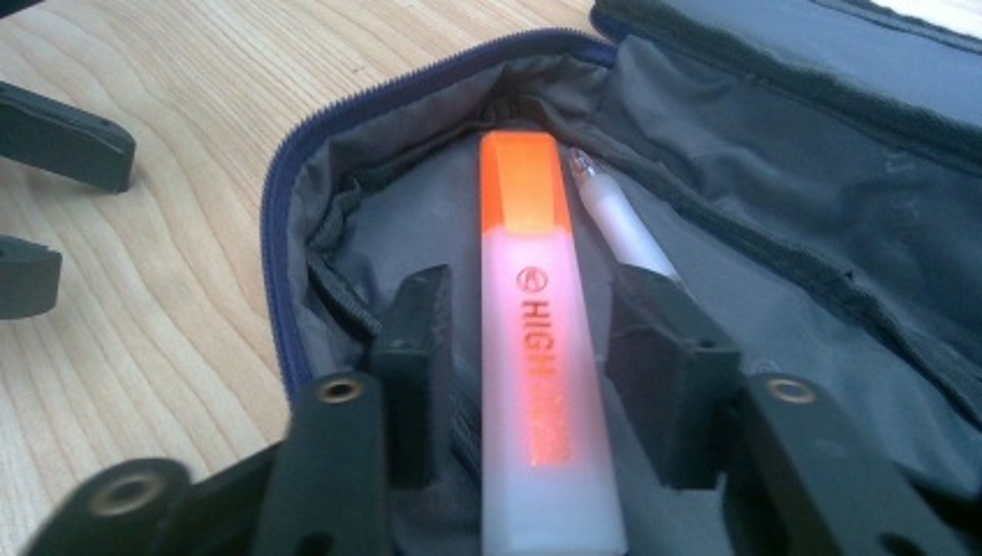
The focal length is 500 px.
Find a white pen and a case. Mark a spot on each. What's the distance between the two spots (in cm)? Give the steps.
White pen: pixel (619, 221), depth ~ 13.9 cm
Case: pixel (814, 174), depth ~ 13.4 cm
Gap across the image ~ 5.3 cm
Depth gap = 13.9 - 13.4 = 0.5 cm
Distance = sqrt(gap across the image**2 + depth gap**2) = sqrt(5.3**2 + 0.5**2) = 5.3 cm
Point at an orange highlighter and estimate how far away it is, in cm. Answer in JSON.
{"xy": [538, 348], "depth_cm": 9.4}
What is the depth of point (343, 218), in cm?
14.4
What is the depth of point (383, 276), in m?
0.135
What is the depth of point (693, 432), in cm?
7.5
